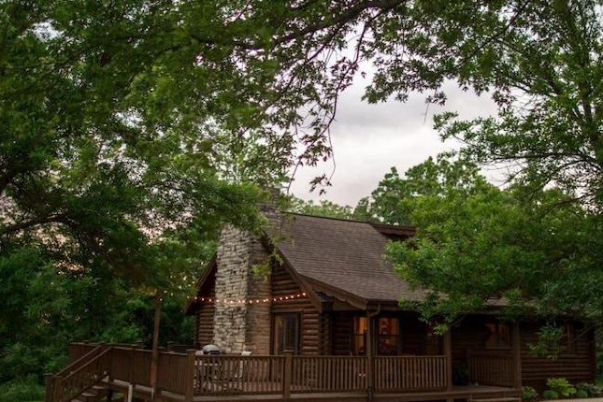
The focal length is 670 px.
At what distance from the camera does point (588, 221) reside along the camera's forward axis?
1032cm

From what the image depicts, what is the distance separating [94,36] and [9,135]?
743 centimetres

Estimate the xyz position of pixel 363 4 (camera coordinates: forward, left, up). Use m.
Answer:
(6.63, -0.62, 1.98)

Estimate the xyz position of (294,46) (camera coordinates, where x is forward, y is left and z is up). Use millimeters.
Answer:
(6517, 63, 1516)

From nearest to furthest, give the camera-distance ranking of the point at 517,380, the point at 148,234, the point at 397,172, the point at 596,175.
1. the point at 596,175
2. the point at 148,234
3. the point at 517,380
4. the point at 397,172

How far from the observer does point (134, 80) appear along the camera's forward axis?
23.3ft

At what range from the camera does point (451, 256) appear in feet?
39.2

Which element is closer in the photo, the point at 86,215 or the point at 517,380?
the point at 86,215

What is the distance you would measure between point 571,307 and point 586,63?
4.13 meters

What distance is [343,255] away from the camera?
2272cm

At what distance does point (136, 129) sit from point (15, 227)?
4064 mm

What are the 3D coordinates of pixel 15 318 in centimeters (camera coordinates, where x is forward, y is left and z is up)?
(1245, 513, -209)

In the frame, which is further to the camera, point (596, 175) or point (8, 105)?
point (596, 175)

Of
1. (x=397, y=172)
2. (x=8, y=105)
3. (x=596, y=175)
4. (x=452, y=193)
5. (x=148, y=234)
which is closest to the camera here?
(x=8, y=105)

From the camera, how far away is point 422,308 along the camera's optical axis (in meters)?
13.7

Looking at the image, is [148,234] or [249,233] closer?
[148,234]

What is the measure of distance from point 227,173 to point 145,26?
8.22 m

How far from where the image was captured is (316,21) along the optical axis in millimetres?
7027

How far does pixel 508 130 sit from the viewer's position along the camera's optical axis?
455 inches

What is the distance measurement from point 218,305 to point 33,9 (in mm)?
17600

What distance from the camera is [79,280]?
14.0 m

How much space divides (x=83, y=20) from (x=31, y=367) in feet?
88.7

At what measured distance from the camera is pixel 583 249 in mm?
10359
